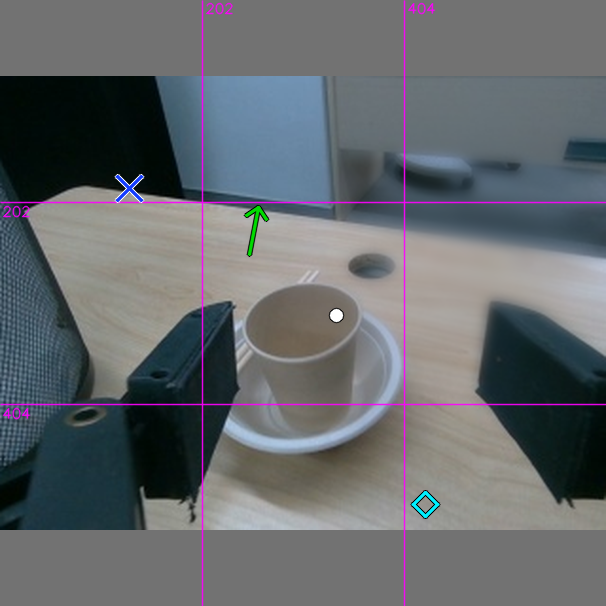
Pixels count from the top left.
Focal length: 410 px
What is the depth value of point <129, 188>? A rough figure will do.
From the viewpoint of this photo, point <129, 188> is 174cm away.
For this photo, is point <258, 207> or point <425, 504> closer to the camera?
Point <258, 207> and point <425, 504> differ in depth, and the closer of them is point <425, 504>.
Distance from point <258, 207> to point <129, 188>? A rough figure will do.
As the crow flies, point <129, 188> to point <258, 207> is 54cm.
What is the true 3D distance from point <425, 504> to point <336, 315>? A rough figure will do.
As the crow flies, point <425, 504> to point <336, 315> is 13cm.
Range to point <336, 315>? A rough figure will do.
The camera is separated from point <336, 315> by 27cm.
